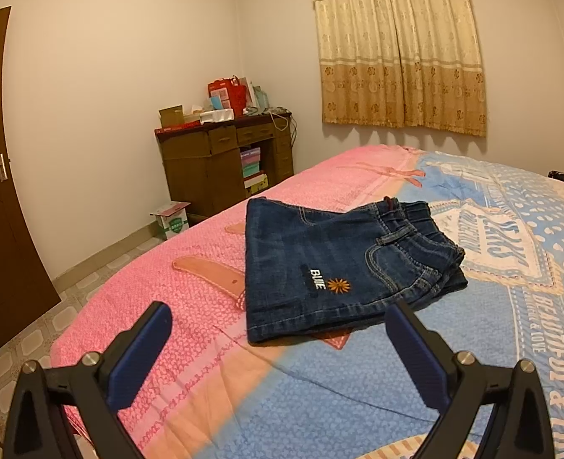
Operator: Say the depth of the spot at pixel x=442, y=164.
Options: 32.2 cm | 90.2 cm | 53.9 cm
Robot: 90.2 cm
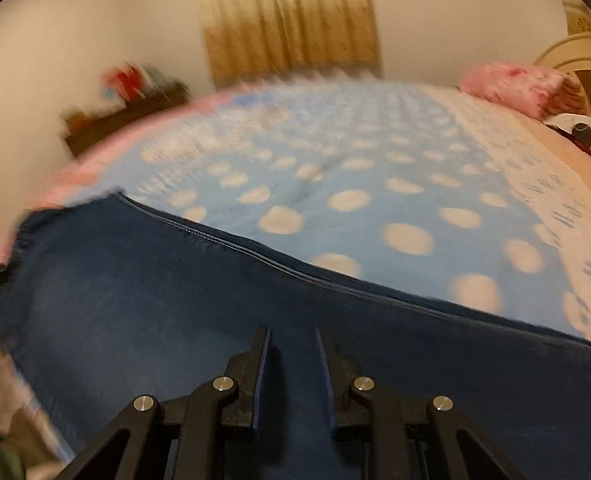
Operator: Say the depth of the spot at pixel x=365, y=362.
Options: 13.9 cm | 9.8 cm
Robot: 9.8 cm
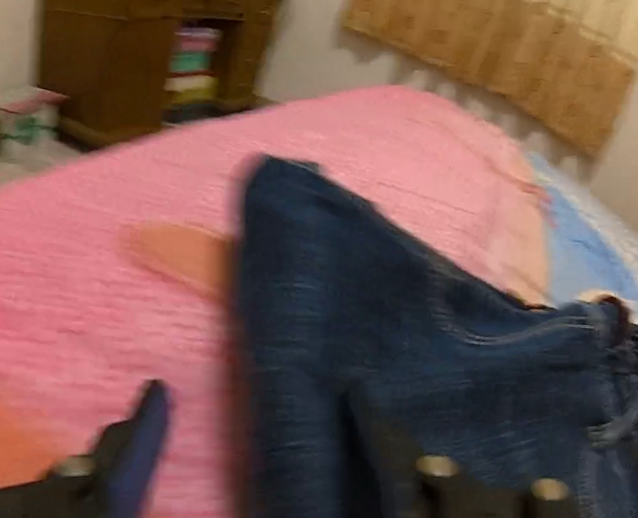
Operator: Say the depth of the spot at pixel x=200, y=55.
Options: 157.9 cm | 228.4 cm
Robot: 157.9 cm
